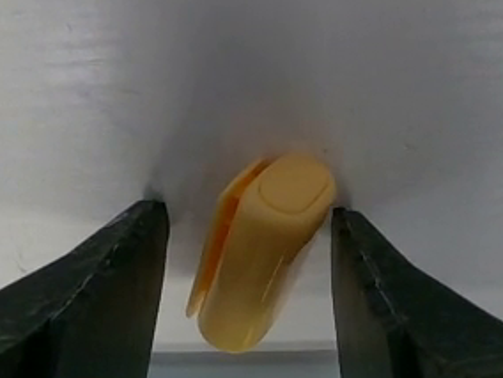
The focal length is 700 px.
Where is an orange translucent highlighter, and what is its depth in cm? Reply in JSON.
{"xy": [275, 204], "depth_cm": 12.9}
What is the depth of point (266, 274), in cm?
13.5
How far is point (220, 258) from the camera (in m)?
0.136
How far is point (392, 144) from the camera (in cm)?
13.8
